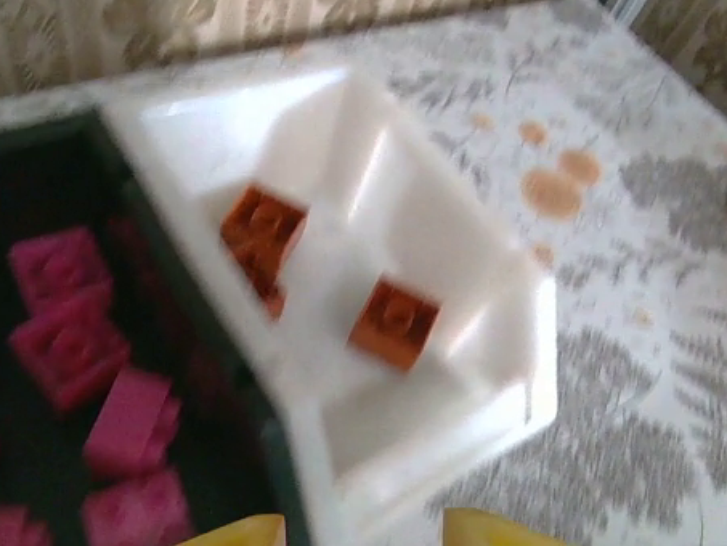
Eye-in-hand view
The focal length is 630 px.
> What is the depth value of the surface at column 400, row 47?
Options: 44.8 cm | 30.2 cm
44.8 cm
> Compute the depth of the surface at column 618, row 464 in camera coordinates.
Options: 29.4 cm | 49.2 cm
29.4 cm
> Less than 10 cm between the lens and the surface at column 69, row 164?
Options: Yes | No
No
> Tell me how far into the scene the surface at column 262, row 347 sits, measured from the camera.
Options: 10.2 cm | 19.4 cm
19.4 cm
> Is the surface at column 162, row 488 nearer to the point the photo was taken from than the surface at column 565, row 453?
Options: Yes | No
Yes
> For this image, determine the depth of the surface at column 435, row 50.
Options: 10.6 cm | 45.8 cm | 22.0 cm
45.8 cm
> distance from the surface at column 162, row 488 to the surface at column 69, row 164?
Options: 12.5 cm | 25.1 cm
12.5 cm
